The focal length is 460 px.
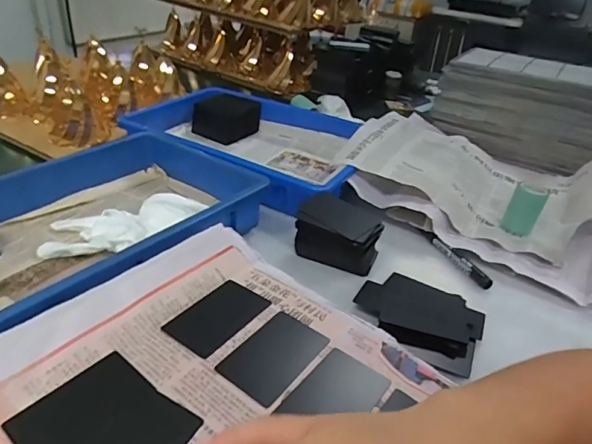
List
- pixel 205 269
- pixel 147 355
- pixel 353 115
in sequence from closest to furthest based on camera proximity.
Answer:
pixel 147 355
pixel 205 269
pixel 353 115

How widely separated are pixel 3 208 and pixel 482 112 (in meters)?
0.742

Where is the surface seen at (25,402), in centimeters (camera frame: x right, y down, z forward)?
(-18.5, 12.3, 31.1)

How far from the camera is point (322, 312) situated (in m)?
0.409

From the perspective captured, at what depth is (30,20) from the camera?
1.200 metres

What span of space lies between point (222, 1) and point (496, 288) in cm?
90.0

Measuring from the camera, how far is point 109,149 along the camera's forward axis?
0.627 metres

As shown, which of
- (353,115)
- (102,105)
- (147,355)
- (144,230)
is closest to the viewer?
(147,355)

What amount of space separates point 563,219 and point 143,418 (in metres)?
0.597

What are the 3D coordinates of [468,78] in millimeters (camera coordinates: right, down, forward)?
(294, -245, 778)

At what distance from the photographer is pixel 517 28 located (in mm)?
2306

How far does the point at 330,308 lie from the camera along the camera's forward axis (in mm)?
415

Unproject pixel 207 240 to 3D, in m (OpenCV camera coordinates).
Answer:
(-0.089, 0.019, 0.461)

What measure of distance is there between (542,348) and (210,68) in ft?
3.169

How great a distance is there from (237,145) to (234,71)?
16.34 inches

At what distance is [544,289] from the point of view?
50.5 centimetres

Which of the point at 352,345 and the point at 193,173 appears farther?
the point at 193,173

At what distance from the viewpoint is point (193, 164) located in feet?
2.004

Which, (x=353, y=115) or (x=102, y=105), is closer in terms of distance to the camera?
(x=102, y=105)

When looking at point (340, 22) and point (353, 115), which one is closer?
point (353, 115)

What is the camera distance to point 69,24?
172.7 cm

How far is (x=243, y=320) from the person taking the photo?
1.296 ft

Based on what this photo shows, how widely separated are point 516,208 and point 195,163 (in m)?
0.427
